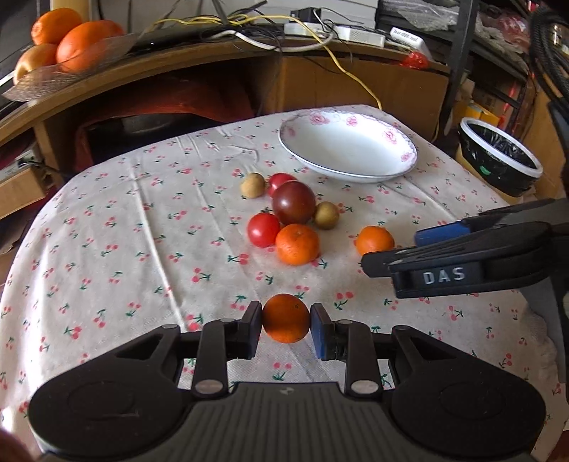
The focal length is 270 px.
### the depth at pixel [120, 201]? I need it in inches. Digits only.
10.4

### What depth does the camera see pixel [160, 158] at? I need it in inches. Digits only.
12.5

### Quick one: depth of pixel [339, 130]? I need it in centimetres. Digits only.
37.3

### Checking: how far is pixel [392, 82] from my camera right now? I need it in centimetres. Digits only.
44.3

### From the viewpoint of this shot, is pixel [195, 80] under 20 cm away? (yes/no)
no

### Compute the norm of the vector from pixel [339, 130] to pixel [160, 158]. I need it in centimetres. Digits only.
26.4

